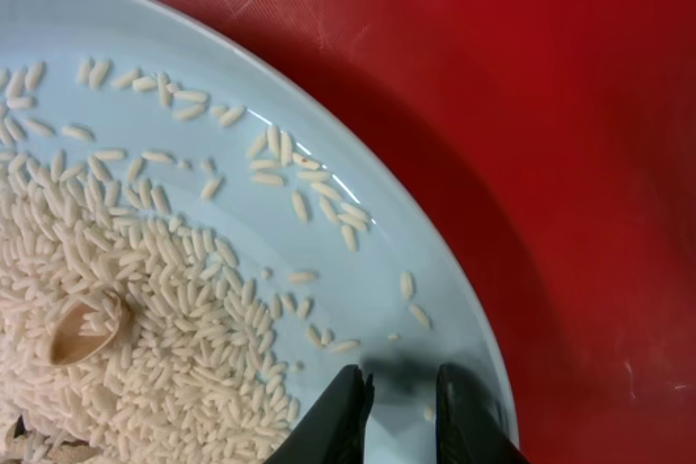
**Question:** How far should I advance the hand so its fingertips are level with the pale blue plate located at (59, 32)? I need it in cm.
**Answer:** 1.9 cm

**Question:** Should the arm shift up or down, in the image from its camera, to be aimed at the pale blue plate located at (59, 32)?
**Answer:** up

**Question:** is the pale blue plate located at (59, 32) left of the jaws
**Answer:** yes

